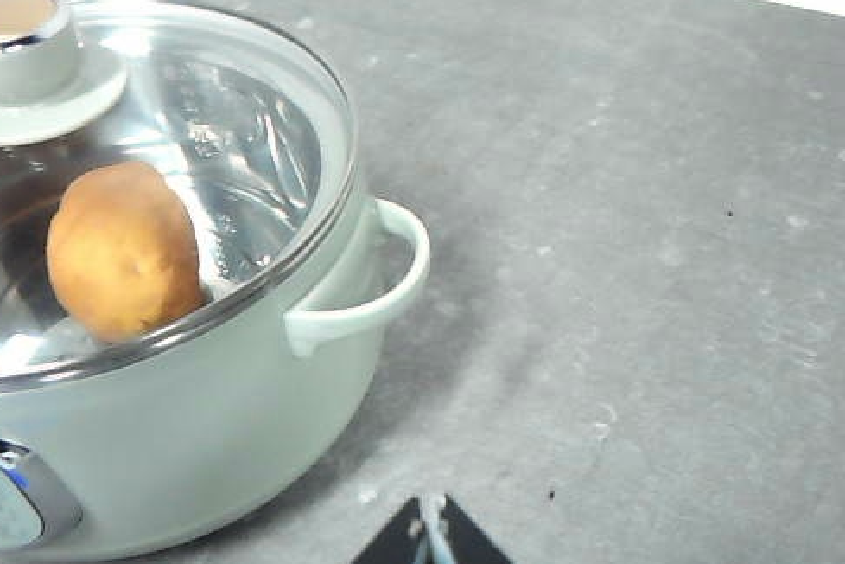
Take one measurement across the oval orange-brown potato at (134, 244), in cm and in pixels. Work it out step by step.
Physical size ~ 6.2 cm
Opposite edges: (51, 278), (190, 222)
Size in pixels = sqrt((190 - 51)**2 + (278 - 222)**2) = 150 px
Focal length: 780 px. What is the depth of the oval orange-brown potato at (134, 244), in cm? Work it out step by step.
Depth = focal length * physical size / size in pixels = 780 * 6.2 / 150 = 32.2 cm
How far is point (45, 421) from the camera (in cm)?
25.1
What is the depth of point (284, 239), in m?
0.393
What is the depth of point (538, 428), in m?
0.390
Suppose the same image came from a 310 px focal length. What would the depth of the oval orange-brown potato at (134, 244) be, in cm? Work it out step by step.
Depth = focal length * physical size / size in pixels = 310 * 6.2 / 150 = 12.8 cm
